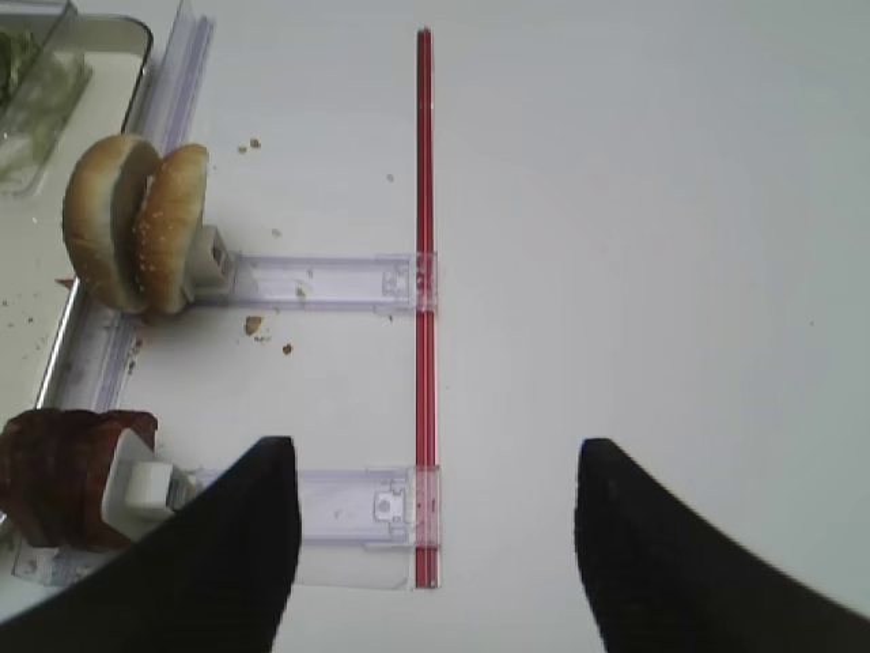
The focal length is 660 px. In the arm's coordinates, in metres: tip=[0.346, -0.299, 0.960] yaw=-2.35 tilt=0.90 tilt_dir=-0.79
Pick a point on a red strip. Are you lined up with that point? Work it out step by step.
Red strip: at (427, 557)
Spot straight below the gripper: (427, 609)
Offset right in the picture ≈ -0.001 m
Offset up in the picture ≈ 0.022 m
Picture right, in the arm's axes = (cos(yaw), sin(yaw)) = (cos(-2.35), sin(-2.35)) = (-0.703, -0.711)
Picture up, in the arm's axes = (-sin(yaw), cos(yaw)) = (0.711, -0.703)
Move = offset right · picture right + offset up · picture up = -0.001 · (-0.703, -0.711) + 0.022 · (0.711, -0.703) = (0.016, -0.015) m
Goal = tip + move = (0.346, -0.299) + (0.016, -0.015) = (0.362, -0.314) m
Length of the move = √(0.016² + (-0.015)²) = 0.022 m
Lined up (within 0.02 m)? 0.022 ≥ 0.02, so no
